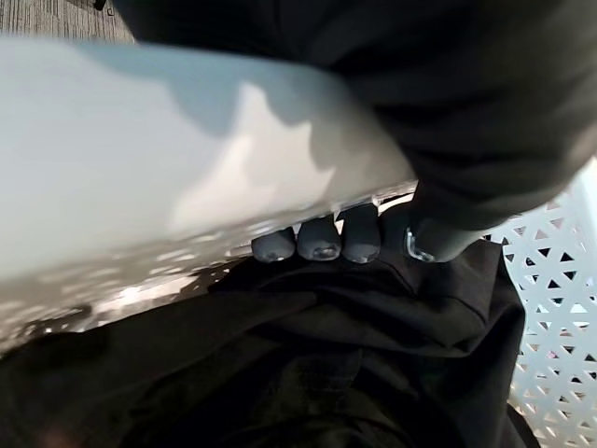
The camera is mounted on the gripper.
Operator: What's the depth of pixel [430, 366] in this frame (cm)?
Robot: ~15.9 cm
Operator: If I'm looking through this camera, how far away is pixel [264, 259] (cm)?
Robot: ~12.0 cm
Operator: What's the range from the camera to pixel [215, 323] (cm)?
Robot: ~14.5 cm
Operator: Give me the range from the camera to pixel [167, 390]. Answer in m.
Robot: ~0.140 m
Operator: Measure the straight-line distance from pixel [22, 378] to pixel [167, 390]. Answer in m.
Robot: ~0.060 m
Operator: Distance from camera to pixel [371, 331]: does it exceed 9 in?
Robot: nope
